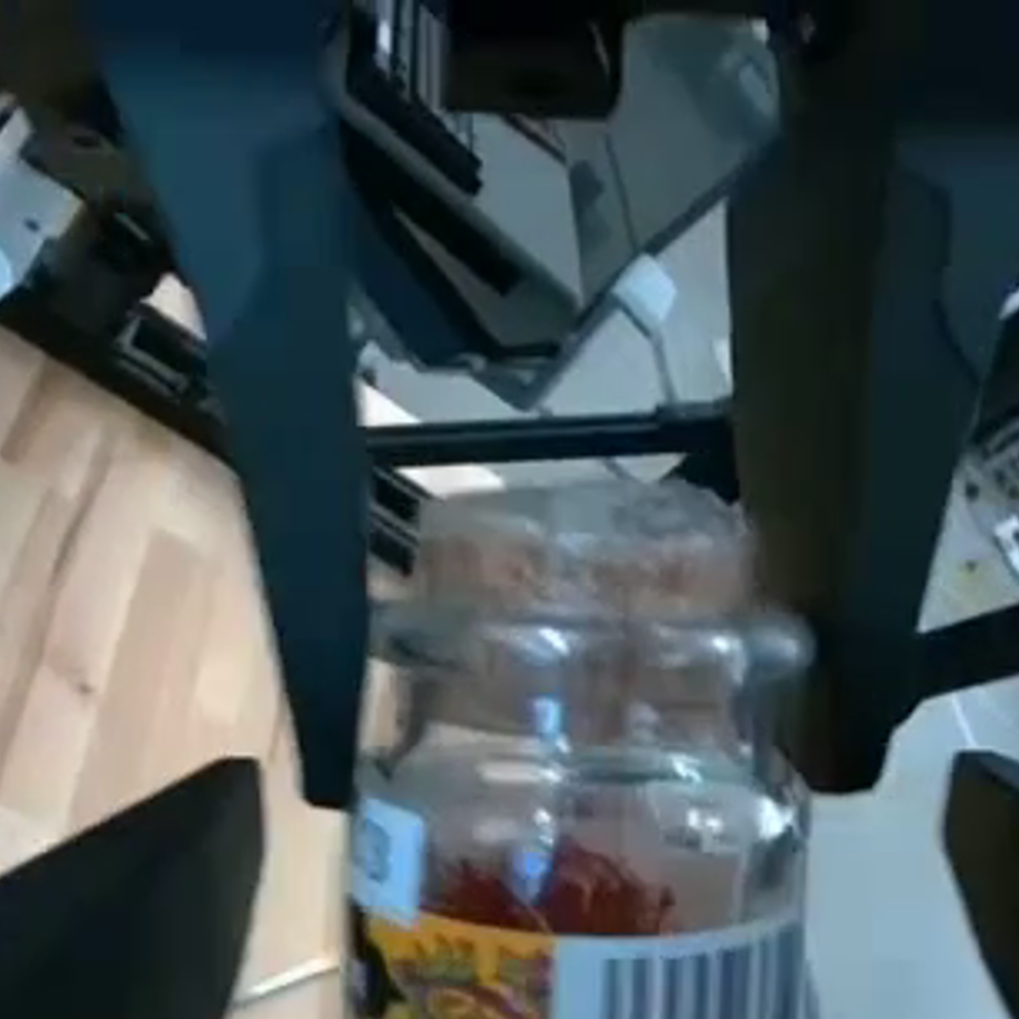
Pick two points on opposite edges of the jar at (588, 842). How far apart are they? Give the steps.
Physical size ~ 3.5 cm
Edge pixels: (351, 835), (804, 850)
Apparent size = sqrt((804 - 351)**2 + (850 - 835)**2) = 453 px
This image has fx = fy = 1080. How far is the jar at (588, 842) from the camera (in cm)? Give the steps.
Depth = focal length * physical size / apparent size = 1080 * 3.5 / 453 = 8.3 cm
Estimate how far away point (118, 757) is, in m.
0.493
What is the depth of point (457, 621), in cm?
8.2
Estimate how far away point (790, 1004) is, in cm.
8.6
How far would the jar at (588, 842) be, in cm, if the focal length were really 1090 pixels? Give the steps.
Depth = focal length * physical size / apparent size = 1090 * 3.5 / 453 = 8.4 cm
